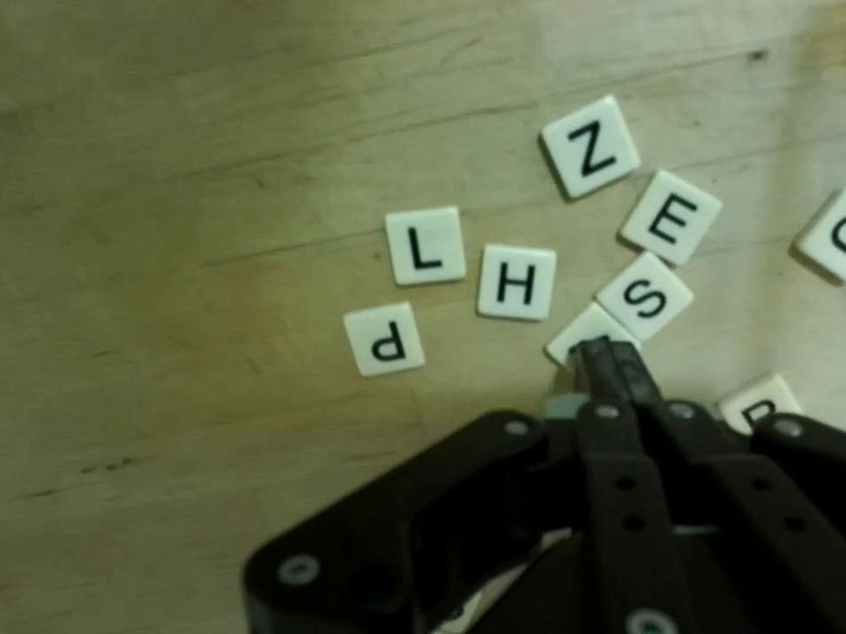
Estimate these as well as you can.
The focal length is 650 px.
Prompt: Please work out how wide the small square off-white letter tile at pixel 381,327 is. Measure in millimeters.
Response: 19 millimeters

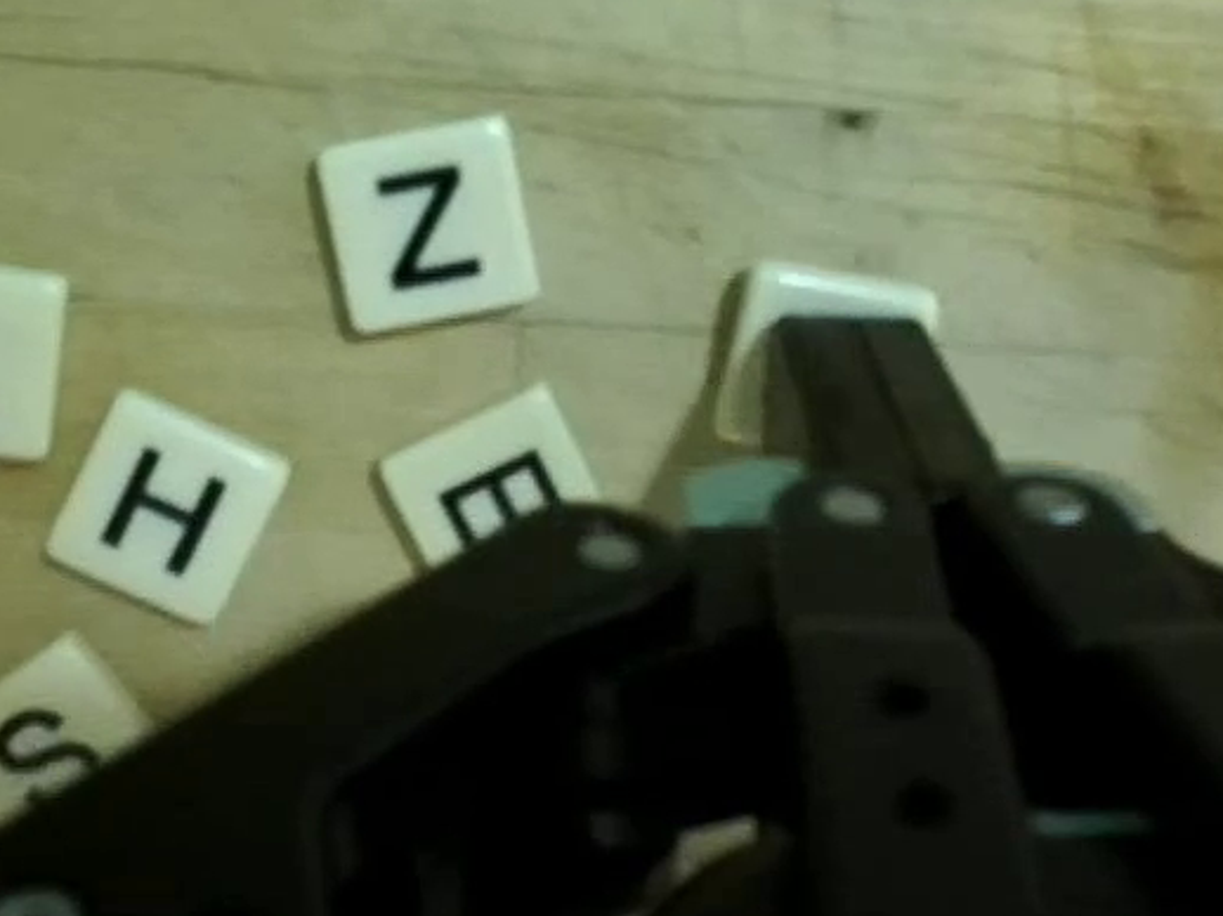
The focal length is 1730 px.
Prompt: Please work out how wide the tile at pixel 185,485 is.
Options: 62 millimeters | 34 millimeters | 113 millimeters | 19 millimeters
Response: 19 millimeters

